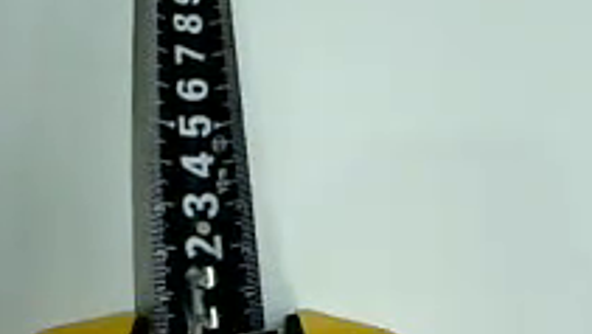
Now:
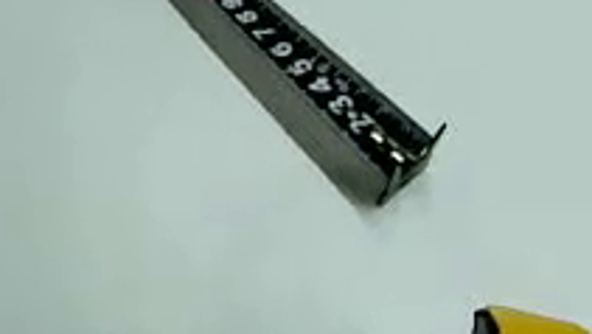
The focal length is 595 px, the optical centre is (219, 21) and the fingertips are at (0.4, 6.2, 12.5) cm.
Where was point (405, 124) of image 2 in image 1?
[240, 239]
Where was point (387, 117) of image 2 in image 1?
[231, 217]
